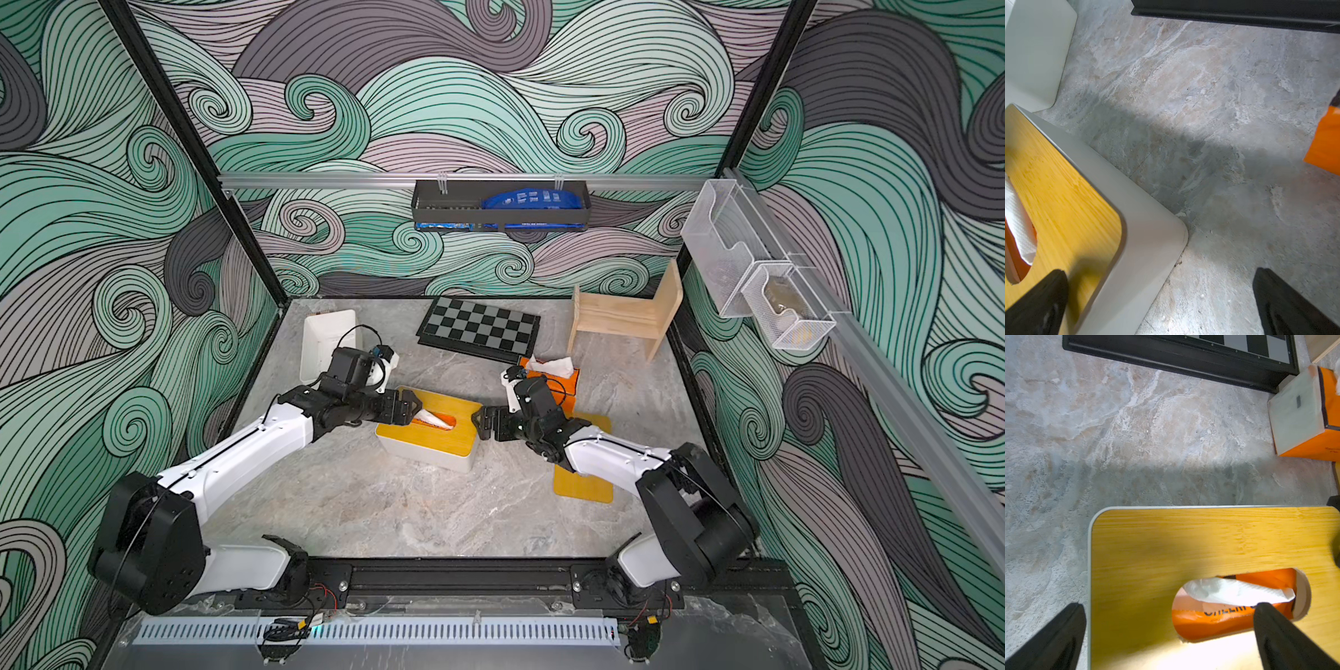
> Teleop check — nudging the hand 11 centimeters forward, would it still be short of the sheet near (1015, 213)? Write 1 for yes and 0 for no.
0
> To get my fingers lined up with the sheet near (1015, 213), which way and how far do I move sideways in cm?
left 10.4 centimeters
